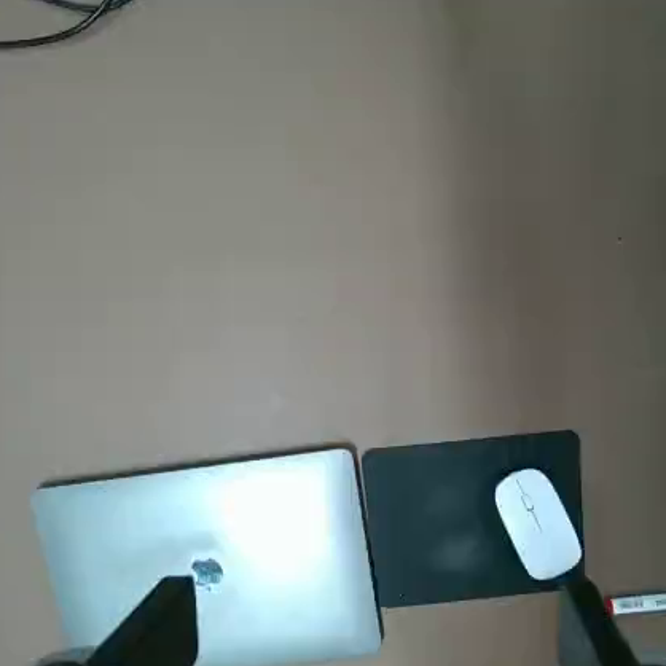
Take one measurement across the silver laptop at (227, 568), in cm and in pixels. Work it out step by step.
True span ≈ 30.7 cm
Opposite edges: (52, 591), (367, 550)
Span in pixels = sqrt((367 - 52)^2 + (591 - 550)^2) = 318 px
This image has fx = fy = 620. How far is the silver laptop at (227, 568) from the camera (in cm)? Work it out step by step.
Distance from the camera = focal length * true span / span in pixels = 620 * 30.7 / 318 = 59.9 cm
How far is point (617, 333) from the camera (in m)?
0.58
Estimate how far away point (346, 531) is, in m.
0.59
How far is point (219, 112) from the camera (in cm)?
53.6
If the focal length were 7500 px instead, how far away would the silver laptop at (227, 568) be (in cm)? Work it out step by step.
Distance from the camera = focal length * true span / span in pixels = 7500 * 30.7 / 318 = 724.1 cm
